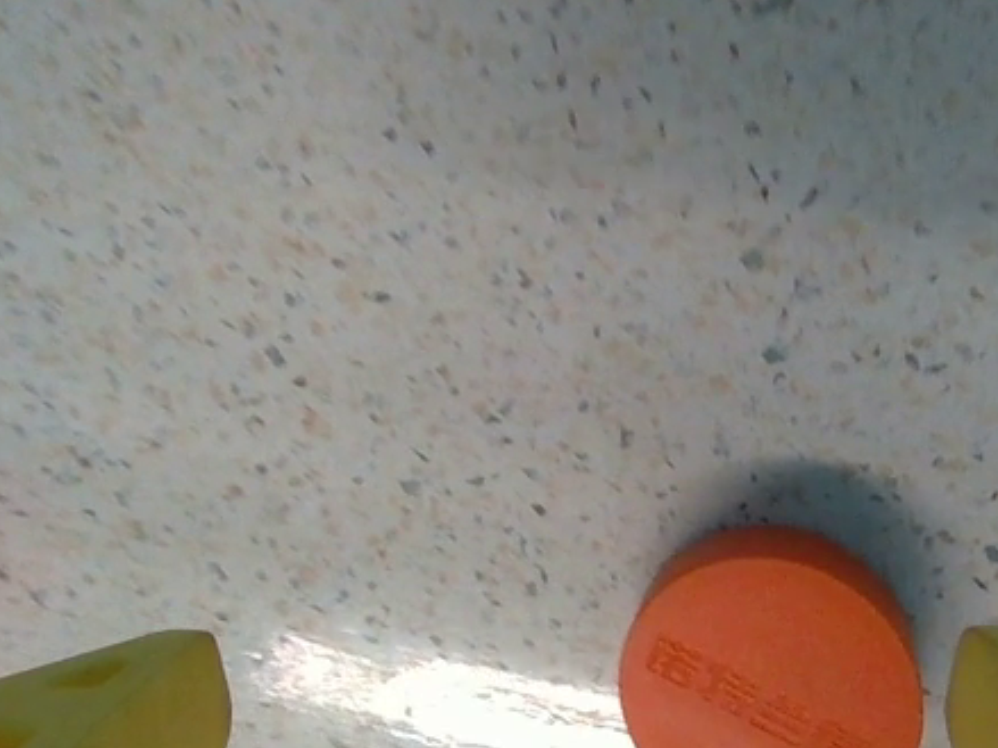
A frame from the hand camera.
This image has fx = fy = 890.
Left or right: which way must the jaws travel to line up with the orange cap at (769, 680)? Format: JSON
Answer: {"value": "right"}
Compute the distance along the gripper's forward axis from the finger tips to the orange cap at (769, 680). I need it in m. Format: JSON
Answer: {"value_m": 0.039}
